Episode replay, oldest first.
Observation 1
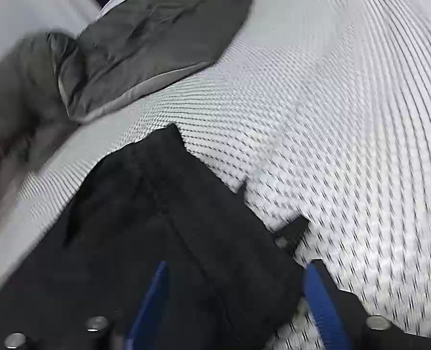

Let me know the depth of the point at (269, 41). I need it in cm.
43.7
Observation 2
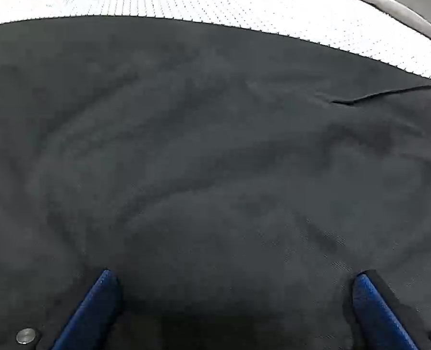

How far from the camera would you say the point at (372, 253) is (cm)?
12.1
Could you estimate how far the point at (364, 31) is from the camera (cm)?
34.2
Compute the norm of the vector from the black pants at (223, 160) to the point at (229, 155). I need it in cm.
0.5
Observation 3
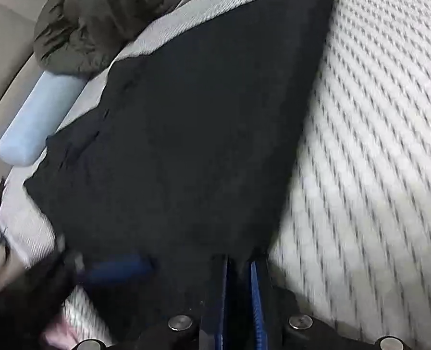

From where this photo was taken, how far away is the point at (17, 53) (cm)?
118.8
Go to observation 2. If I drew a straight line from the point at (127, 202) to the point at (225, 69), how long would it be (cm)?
11.8
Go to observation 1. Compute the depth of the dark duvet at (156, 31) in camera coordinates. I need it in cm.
74.9
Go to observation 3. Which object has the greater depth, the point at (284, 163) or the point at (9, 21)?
point at (9, 21)
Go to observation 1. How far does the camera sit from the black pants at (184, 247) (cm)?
20.4
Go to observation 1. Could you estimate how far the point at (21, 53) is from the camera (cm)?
72.4
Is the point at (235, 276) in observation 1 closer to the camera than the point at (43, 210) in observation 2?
No
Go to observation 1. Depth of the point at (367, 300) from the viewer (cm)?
13.6
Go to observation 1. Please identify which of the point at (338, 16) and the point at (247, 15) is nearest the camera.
point at (338, 16)
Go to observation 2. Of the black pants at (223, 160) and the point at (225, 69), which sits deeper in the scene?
point at (225, 69)
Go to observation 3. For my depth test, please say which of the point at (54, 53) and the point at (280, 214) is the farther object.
point at (54, 53)
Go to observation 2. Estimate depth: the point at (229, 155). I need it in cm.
14.9
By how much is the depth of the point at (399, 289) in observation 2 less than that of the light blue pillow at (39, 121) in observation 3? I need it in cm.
70.9
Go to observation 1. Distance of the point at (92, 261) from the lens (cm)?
25.7
